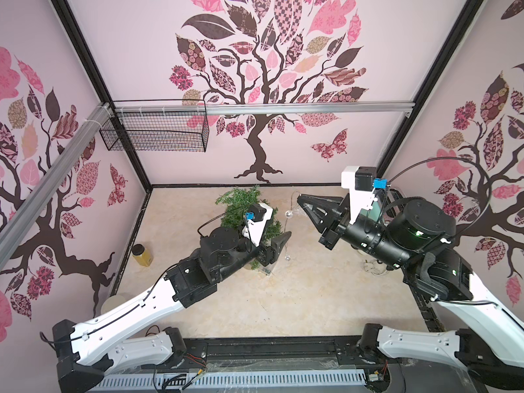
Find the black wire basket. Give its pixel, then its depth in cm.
(155, 126), 97.1 cm
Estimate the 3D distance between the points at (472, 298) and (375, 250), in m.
0.148
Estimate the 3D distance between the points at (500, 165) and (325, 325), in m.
0.687
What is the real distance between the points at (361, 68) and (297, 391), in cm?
108.4
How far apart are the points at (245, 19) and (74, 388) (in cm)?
99.9
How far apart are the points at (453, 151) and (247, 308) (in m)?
0.887
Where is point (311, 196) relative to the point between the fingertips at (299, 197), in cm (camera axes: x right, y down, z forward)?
2.1, -0.1, -1.6
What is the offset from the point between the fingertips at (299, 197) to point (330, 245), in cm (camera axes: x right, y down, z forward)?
4.5, 8.6, -4.8
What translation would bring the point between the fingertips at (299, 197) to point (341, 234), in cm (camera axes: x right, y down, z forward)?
5.5, 6.5, -7.2
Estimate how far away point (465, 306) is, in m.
0.368
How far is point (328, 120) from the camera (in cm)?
102.9
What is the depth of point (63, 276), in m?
0.713
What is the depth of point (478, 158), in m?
0.707
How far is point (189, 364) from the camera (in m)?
0.730
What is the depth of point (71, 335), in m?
0.400
